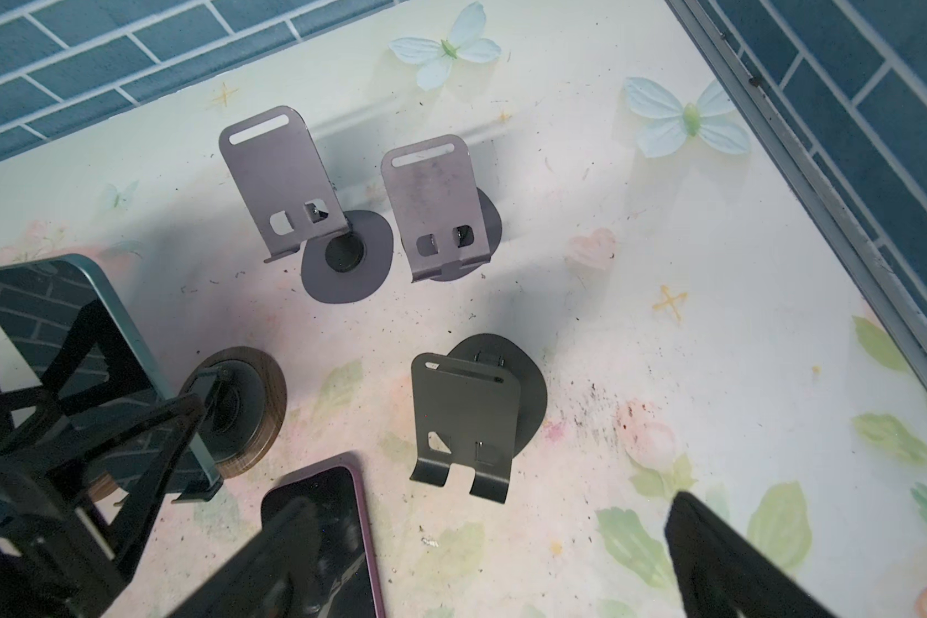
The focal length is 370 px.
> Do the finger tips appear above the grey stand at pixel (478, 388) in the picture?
No.
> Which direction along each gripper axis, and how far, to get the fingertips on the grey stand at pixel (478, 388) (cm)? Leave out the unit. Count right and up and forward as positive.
-0.2, -3.8, 9.3
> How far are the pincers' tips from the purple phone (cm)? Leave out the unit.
21.2
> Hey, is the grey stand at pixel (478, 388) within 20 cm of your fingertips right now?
Yes.
